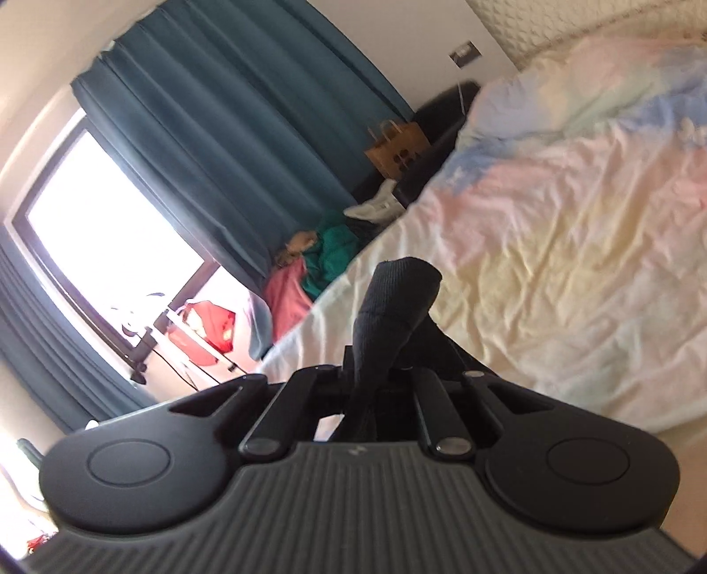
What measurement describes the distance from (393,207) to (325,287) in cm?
42.6

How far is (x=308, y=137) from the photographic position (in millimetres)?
1641

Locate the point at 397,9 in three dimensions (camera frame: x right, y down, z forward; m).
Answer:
(0.171, -1.232, 1.164)

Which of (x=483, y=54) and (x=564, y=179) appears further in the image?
(x=483, y=54)

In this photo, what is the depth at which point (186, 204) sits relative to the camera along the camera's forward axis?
1.407 metres

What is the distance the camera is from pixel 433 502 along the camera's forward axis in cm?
4.2

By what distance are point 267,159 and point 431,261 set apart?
1.294m

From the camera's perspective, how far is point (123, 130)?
1.286 metres

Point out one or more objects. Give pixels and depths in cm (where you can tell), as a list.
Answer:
- paper bag (398, 146): 153.7 cm
- bright window (106, 239)
- pastel bedspread (553, 230): 41.1 cm

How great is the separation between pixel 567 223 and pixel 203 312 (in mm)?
1387

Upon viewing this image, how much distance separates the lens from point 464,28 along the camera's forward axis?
103.3cm

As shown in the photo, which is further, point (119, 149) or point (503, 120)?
point (119, 149)

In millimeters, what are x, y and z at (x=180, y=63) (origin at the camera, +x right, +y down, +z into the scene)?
(-989, -1155, 1336)

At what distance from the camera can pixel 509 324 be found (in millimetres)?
375

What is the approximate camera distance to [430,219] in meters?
0.711

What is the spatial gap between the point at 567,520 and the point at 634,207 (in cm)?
42.4

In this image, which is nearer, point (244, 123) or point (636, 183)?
point (636, 183)

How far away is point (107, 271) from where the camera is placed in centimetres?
156.7
